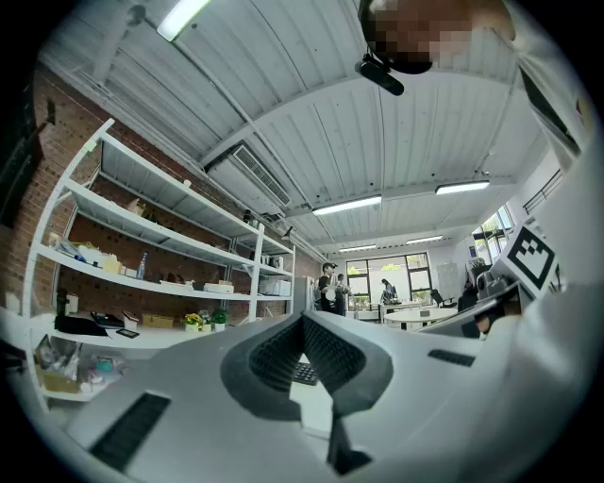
Along the camera's viewing axis, the spot at column 382, row 265 is 16 feet out.
From the spot at column 276, row 199 to the spot at column 205, row 175 it is 4 feet.
Out of the spot at column 348, row 146 and the spot at column 235, row 191, closest to the camera is the spot at column 348, row 146.
Measured from the camera, the spot at column 235, row 195 is 7 feet away.
The spot at column 205, row 175 appears at a camera distance of 5 feet.
From the viewpoint of this photo, the spot at column 392, row 139 is 4 feet away.
Seen from the camera, the spot at column 276, row 199 lies at a depth of 7 feet.
